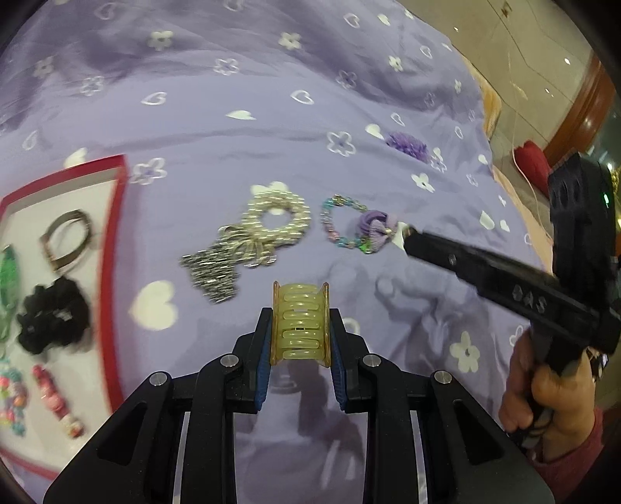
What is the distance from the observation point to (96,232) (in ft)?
0.528

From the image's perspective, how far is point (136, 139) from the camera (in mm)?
225

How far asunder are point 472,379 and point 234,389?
0.708 feet

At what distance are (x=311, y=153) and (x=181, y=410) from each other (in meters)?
0.287

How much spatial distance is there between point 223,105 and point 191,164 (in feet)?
0.422

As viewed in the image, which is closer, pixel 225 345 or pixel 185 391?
pixel 185 391

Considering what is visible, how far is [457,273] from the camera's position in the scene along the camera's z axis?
0.127m

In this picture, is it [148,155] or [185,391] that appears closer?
[185,391]

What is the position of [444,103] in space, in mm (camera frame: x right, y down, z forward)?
(402, -421, 474)

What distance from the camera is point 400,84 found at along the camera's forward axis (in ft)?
1.371

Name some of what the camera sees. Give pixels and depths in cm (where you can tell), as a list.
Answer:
- red-rimmed white tray (113, 240): 15.3 cm
- red cushion (532, 159)
- purple bow (380, 230): 22.1 cm
- tiled floor (524, 58)
- bedspread (233, 128): 26.5 cm
- black scrunchie (52, 316)

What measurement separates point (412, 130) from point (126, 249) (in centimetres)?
58.7

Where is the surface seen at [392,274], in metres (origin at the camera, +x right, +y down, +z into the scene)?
(0.087, 0.018, 0.214)

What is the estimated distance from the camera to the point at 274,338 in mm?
102

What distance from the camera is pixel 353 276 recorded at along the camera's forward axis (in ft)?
0.664

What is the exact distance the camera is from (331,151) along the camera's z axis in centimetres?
29.4

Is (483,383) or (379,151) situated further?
(379,151)

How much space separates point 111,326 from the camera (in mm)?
120
